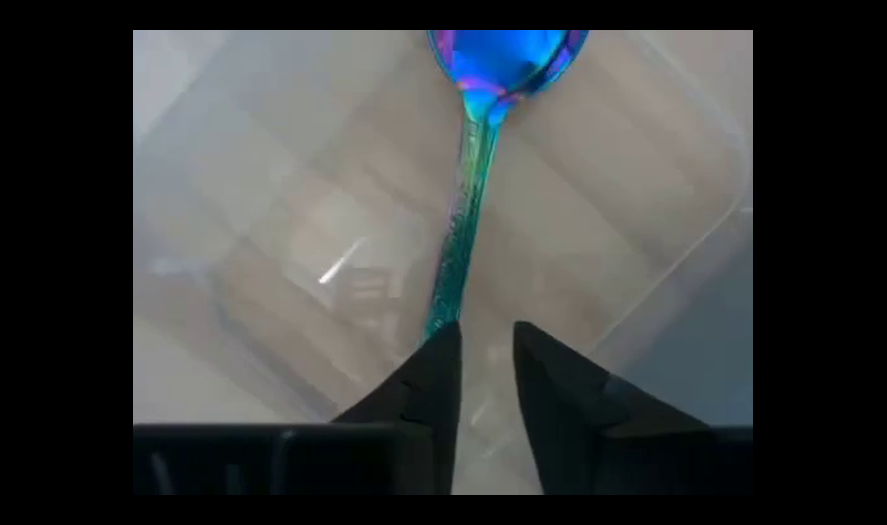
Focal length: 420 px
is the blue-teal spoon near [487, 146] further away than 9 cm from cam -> yes
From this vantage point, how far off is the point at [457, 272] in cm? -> 14.1
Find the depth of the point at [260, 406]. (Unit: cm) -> 15.3
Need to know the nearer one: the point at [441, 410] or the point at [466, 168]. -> point at [441, 410]
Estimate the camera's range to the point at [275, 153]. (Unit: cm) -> 14.7
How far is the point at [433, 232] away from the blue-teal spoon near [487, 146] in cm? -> 3.4
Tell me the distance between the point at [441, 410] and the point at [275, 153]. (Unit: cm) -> 11.8
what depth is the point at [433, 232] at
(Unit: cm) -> 14.5
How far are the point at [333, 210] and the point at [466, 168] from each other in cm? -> 4.8
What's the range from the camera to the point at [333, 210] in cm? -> 14.7
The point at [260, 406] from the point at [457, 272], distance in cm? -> 8.7
